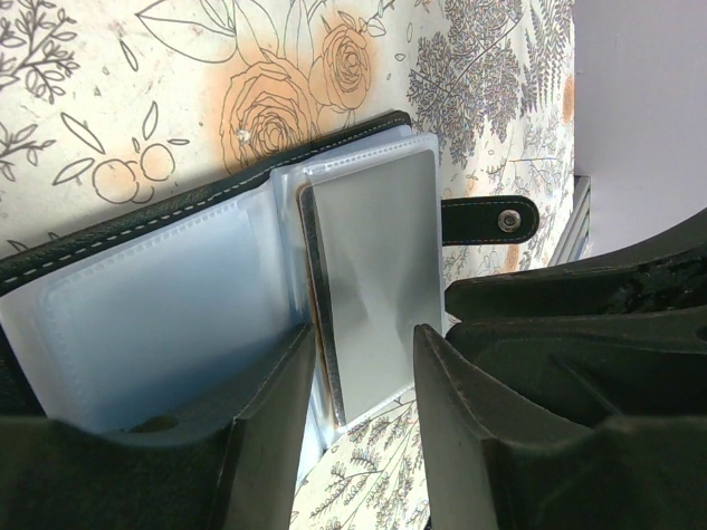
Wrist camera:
<question>If you measured straight from the surface at (379, 484) to the surface at (499, 258) with a ruler, what would you get?</question>
<answer>16.5 centimetres</answer>
<question>Distance of the surface at (182, 318) from the lens?</question>
<answer>10.4 centimetres</answer>
<question>How much distance separates the camera from the surface at (499, 258)?</question>
<answer>31.1 centimetres</answer>
<question>From this vantage point, how far off is the surface at (379, 484)?</question>
<answer>21.3 centimetres</answer>
